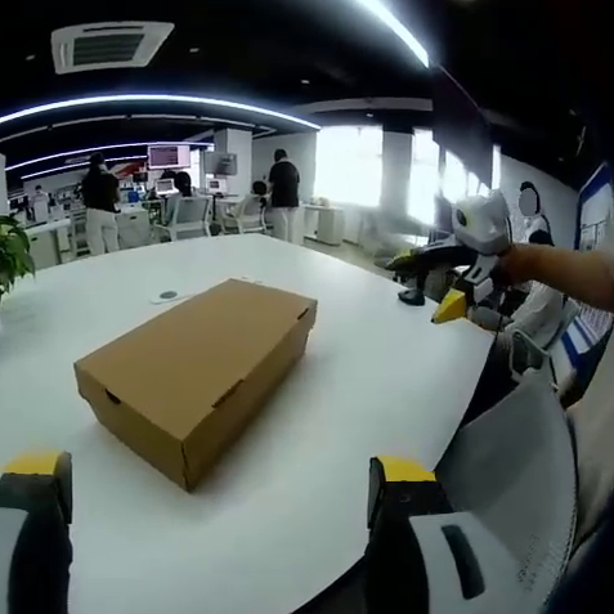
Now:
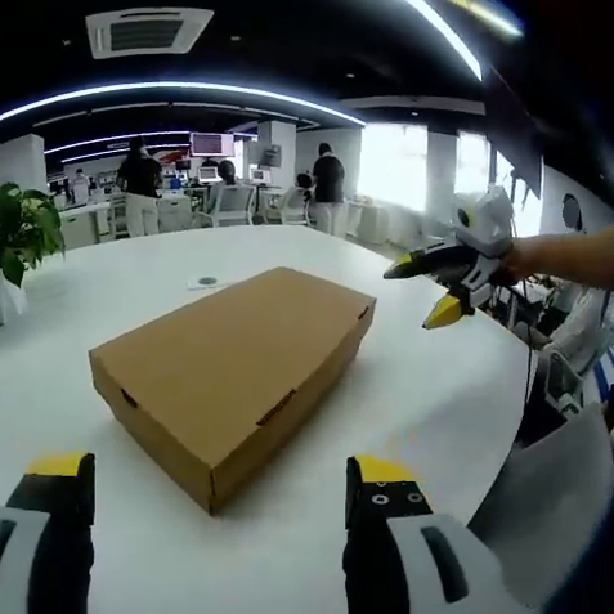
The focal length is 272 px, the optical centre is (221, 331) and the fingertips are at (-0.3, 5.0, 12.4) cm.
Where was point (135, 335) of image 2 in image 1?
[113, 346]
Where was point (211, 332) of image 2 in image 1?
[173, 340]
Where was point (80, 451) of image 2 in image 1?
[57, 450]
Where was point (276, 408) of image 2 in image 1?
[227, 394]
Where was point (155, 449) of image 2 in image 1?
[134, 441]
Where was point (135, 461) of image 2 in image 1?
[117, 456]
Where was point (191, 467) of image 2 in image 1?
[165, 448]
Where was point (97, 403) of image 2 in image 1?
[81, 410]
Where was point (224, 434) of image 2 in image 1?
[189, 415]
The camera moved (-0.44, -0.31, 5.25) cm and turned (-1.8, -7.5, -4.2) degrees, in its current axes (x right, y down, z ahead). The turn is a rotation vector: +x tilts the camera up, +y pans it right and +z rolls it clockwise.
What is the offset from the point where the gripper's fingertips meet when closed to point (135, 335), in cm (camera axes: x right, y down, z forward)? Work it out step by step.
In image 1: (113, 346)
Lens distortion: too large to triangulate
Depth by eye ≈ 23.5 cm
Right of the camera ≈ -7.7 cm
Down from the camera ≈ 0.3 cm
From the fingertips = (right, down, depth) − fingertips = (-7.7, 0.3, 23.5) − (-0.3, 5.0, 12.4) = (-7.4, -4.7, 11.1) cm
Would closing now pinch that exact spot? no
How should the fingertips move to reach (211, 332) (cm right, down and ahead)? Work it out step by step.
In image 1: (173, 340)
Lens distortion: small
Corrected for the turn = (173, 340) rotated by (1.8, 7.5, 4.2) degrees = (209, 329)
Shift in y = 329 − 332 = -3 px, too small to triangulate
Depth by eye ≈ 24.0 cm
Right of the camera = (x − centre x) × depth ÷ focal length = (211 − 221) × 24.0 ÷ 272 = -0.9 cm
Down from the camera = (y − centre y) × depth ÷ focal length = (332 − 331) × 24.0 ÷ 272 = 0.1 cm
From the fingertips = (right, down, depth) − fingertips = (-0.9, 0.1, 24.0) − (-0.3, 5.0, 12.4) = (-0.6, -4.9, 11.6) cm
Would closing now pinch that exact spot? no
